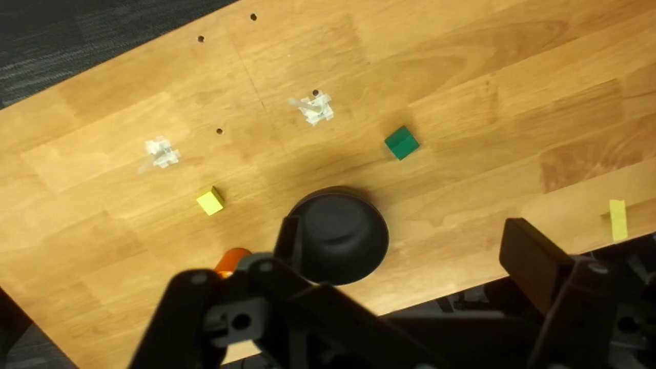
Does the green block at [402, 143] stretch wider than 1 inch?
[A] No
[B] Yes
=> B
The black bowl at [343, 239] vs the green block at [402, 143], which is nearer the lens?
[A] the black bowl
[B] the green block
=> B
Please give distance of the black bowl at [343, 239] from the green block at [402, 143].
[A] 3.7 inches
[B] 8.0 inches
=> B
